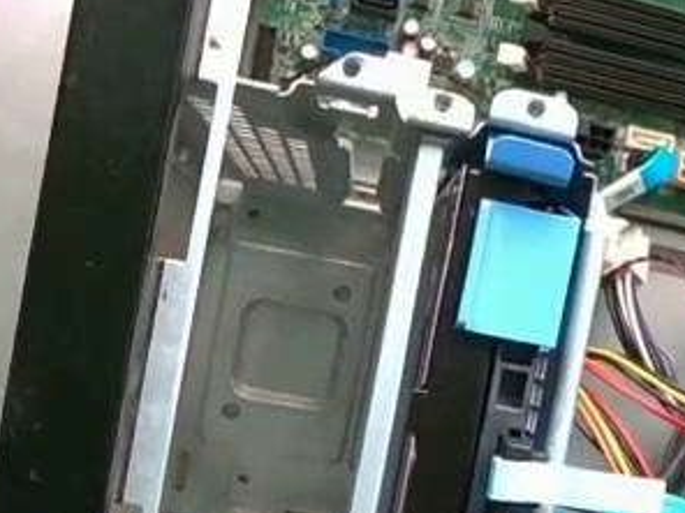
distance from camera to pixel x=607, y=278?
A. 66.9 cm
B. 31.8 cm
B

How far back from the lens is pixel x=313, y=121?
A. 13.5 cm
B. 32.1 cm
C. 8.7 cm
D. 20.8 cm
D

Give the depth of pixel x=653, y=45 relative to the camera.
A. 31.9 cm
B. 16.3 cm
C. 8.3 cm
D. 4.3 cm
A

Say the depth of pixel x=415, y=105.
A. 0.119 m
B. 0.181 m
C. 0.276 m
B

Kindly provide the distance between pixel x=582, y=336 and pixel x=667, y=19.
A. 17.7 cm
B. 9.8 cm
A

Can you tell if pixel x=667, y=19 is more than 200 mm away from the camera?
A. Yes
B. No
A

